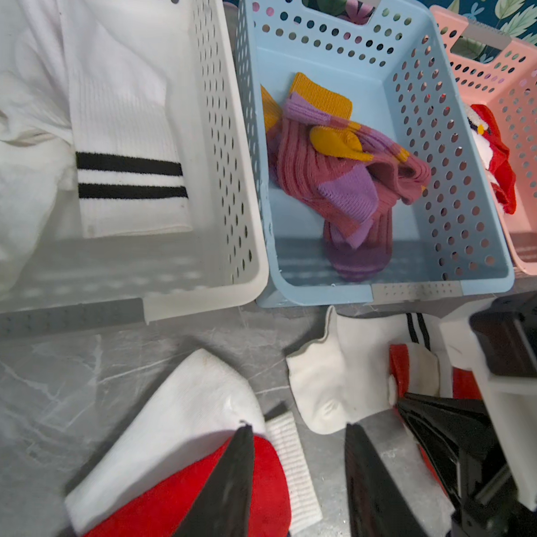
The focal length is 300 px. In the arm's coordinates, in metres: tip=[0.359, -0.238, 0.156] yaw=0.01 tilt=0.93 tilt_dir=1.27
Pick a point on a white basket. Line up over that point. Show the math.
White basket: at (204, 269)
Going straight down, the gripper lands at: (305, 439)
Offset right in the picture ≈ -0.031 m
Offset up in the picture ≈ 0.101 m
Picture right, in the arm's axes = (cos(yaw), sin(yaw)) = (cos(0.01), sin(0.01)) = (1.000, 0.010)
Picture up, in the arm's axes = (-sin(yaw), cos(yaw)) = (-0.010, 1.000)
Move = offset right × picture right + offset up × picture up = -0.031 × (1.000, 0.010) + 0.101 × (-0.010, 1.000) = (-0.032, 0.101) m
Target = tip + move = (0.359, -0.238) + (-0.032, 0.101) = (0.327, -0.137) m
Distance to move = √((-0.032)² + 0.101²) = 0.106 m
Lined up to begin with (within 0.02 m)? 0.106 ≥ 0.02, so no
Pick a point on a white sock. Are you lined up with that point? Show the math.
White sock: at (132, 193)
Going straight down, the gripper lands at: (305, 439)
Offset right in the picture ≈ -0.087 m
Offset up in the picture ≈ 0.141 m
Picture right, in the arm's axes = (cos(yaw), sin(yaw)) = (cos(0.01), sin(0.01)) = (1.000, 0.010)
Picture up, in the arm's axes = (-sin(yaw), cos(yaw)) = (-0.010, 1.000)
Move = offset right × picture right + offset up × picture up = -0.087 × (1.000, 0.010) + 0.141 × (-0.010, 1.000) = (-0.088, 0.140) m
Target = tip + move = (0.359, -0.238) + (-0.088, 0.140) = (0.271, -0.098) m
Distance to move = √((-0.088)² + 0.140²) = 0.165 m
Lined up (within 0.02 m)? 0.165 ≥ 0.02, so no
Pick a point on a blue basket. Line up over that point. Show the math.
Blue basket: at (380, 62)
Going straight down, the gripper lands at: (305, 439)
Offset right in the picture ≈ 0.137 m
Offset up in the picture ≈ 0.367 m
Picture right, in the arm's axes = (cos(yaw), sin(yaw)) = (cos(0.01), sin(0.01)) = (1.000, 0.010)
Picture up, in the arm's axes = (-sin(yaw), cos(yaw)) = (-0.010, 1.000)
Move = offset right × picture right + offset up × picture up = 0.137 × (1.000, 0.010) + 0.367 × (-0.010, 1.000) = (0.133, 0.368) m
Target = tip + move = (0.359, -0.238) + (0.133, 0.368) = (0.492, 0.130) m
Distance to move = √(0.133² + 0.368²) = 0.391 m
Lined up to begin with (within 0.02 m)? 0.391 ≥ 0.02, so no
